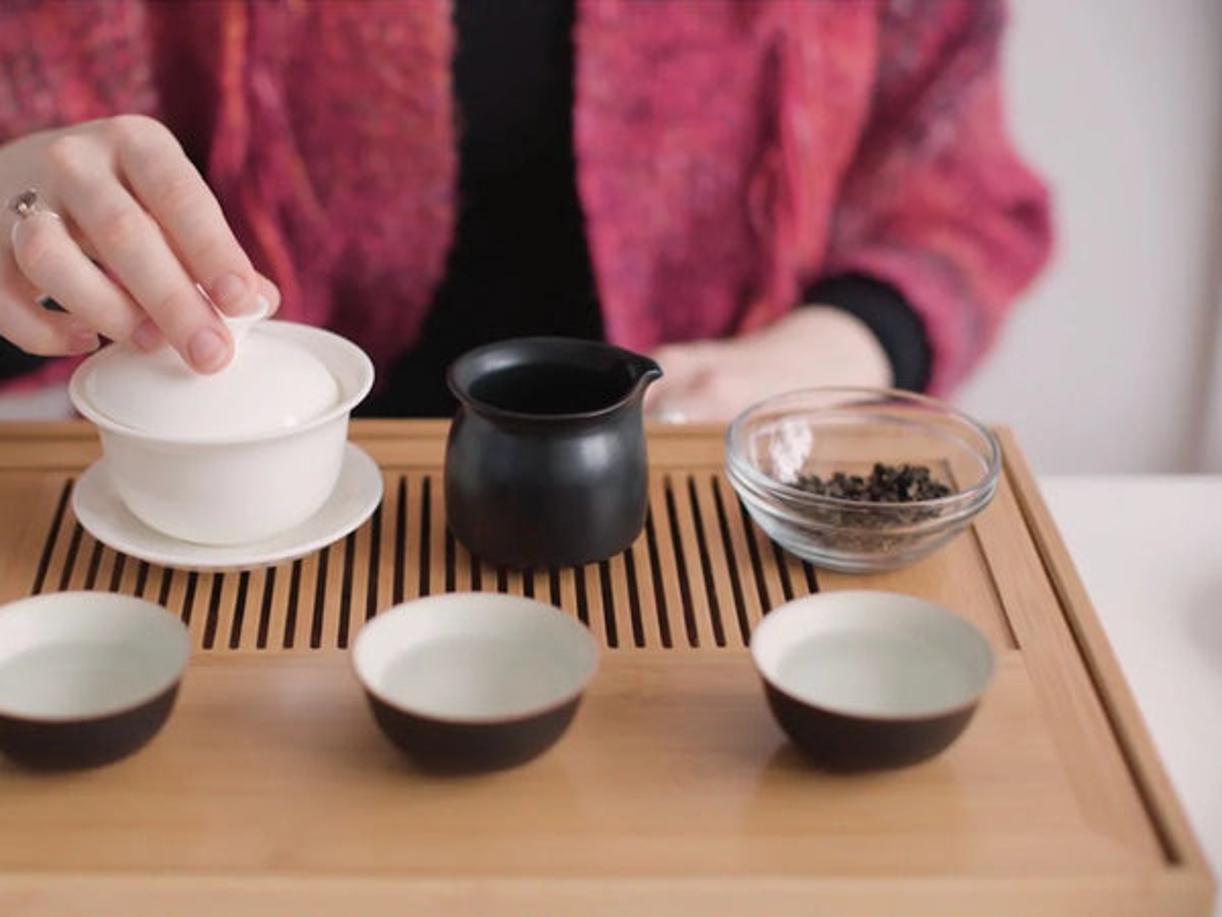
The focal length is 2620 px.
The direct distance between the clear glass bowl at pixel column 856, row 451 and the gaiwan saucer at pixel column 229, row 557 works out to 250 millimeters.
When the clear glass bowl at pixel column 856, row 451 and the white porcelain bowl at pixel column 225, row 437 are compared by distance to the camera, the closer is the white porcelain bowl.
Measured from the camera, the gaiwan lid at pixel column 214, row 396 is 844 millimeters away.
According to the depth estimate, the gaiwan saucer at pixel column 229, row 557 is 870 millimeters from the camera.
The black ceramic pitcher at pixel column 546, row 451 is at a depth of 850 millimeters.
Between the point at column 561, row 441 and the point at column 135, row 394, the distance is 139 millimeters.
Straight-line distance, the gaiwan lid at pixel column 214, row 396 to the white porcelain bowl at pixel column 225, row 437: 16 millimeters.
